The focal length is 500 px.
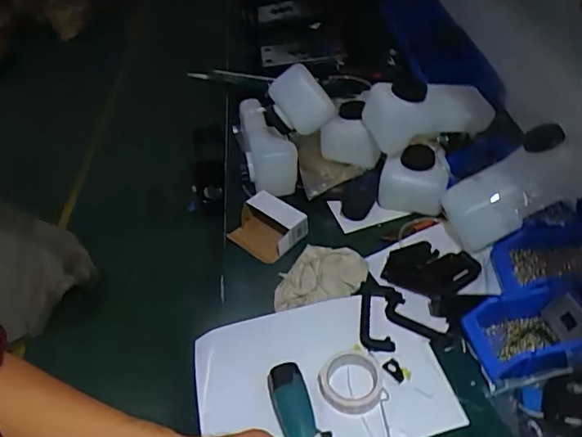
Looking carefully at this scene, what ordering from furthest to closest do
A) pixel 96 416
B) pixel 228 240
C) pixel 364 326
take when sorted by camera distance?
pixel 228 240, pixel 364 326, pixel 96 416

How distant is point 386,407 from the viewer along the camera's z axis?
0.79 m

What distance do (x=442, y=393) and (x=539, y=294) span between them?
226 mm

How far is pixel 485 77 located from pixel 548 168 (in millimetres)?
541

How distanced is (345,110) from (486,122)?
29.6cm

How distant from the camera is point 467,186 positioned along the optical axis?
3.172 ft

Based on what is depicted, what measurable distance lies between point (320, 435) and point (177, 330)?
4.119 feet

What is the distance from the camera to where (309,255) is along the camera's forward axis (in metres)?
0.96

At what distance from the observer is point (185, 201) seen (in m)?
2.09

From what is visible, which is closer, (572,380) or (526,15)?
(572,380)

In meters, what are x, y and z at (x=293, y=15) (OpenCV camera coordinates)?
(0.006, -0.643, 1.586)

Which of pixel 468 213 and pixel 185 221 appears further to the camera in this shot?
pixel 185 221

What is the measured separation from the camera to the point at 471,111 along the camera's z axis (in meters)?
1.02

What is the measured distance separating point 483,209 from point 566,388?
0.33 metres

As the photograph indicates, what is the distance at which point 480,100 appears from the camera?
1.01m

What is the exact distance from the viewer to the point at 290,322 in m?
0.88

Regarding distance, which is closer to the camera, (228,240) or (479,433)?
(479,433)

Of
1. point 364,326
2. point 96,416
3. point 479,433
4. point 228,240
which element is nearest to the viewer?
point 96,416

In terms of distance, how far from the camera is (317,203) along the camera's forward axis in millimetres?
1069

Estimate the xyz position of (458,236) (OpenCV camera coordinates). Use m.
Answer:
(0.324, 0.036, 0.967)

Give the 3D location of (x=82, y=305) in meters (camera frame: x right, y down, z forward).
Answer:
(-0.753, 0.315, 1.806)

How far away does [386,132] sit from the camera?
3.450ft

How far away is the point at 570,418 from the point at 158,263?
1924 millimetres
